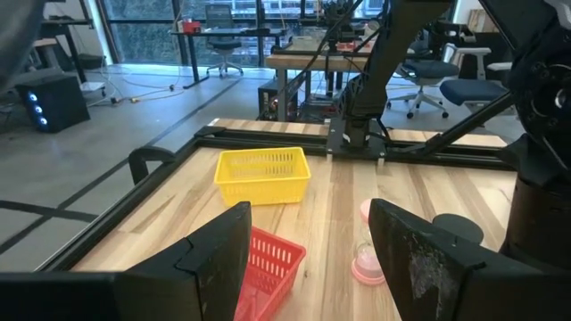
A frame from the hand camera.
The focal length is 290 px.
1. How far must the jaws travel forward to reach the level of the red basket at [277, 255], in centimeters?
About 18.6 cm
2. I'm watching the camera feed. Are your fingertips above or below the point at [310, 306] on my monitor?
Above
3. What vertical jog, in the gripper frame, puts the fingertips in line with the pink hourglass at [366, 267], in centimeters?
Down: 17.7 cm
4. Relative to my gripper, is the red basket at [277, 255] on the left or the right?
Left
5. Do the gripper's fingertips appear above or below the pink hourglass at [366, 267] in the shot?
Above
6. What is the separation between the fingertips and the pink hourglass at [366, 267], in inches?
About 10.5 in
